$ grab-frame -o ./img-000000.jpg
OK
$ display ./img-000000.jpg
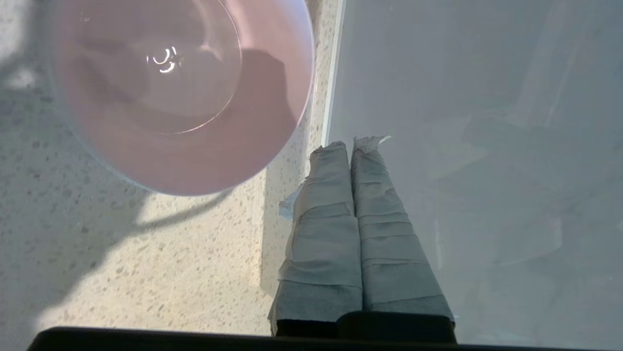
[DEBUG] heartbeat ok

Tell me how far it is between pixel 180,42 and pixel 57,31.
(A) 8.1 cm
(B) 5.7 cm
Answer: (B)
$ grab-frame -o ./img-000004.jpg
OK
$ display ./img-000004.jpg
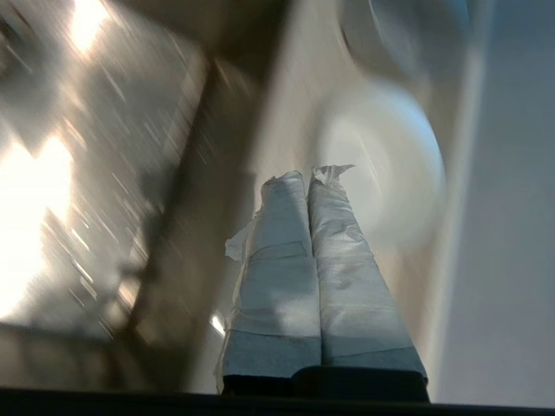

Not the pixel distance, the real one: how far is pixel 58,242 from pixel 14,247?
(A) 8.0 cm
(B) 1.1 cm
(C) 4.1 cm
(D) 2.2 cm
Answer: (C)
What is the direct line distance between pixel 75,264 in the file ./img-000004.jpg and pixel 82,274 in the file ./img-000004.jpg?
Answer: 1.3 cm
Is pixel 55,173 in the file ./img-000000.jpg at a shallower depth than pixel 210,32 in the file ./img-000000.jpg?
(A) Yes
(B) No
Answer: (A)
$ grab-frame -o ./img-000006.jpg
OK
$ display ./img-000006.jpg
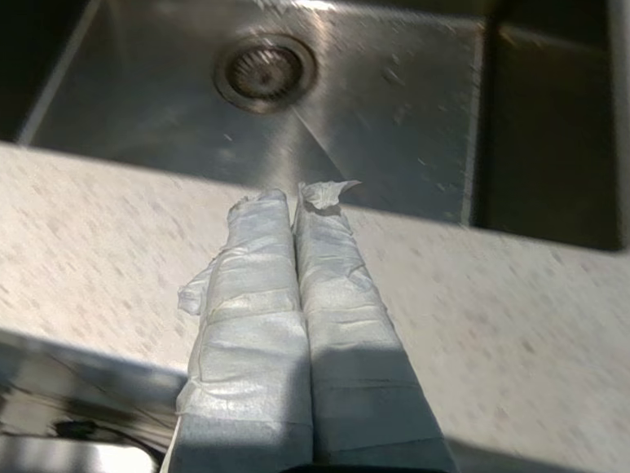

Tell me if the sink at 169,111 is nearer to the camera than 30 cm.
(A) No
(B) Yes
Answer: (A)
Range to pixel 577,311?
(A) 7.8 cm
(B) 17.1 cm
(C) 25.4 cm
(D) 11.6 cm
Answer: (C)
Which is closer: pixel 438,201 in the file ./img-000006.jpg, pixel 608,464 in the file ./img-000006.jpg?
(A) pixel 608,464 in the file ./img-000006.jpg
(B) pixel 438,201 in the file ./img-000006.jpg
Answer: (A)
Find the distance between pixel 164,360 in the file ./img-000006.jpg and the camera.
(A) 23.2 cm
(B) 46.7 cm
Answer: (A)
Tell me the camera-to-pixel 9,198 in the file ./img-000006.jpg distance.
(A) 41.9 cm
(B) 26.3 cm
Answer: (B)
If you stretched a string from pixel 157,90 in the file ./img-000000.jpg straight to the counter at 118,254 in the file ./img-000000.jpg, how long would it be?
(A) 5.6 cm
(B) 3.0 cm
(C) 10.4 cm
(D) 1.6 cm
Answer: (C)
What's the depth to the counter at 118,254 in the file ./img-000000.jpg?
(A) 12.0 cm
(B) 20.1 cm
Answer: (B)
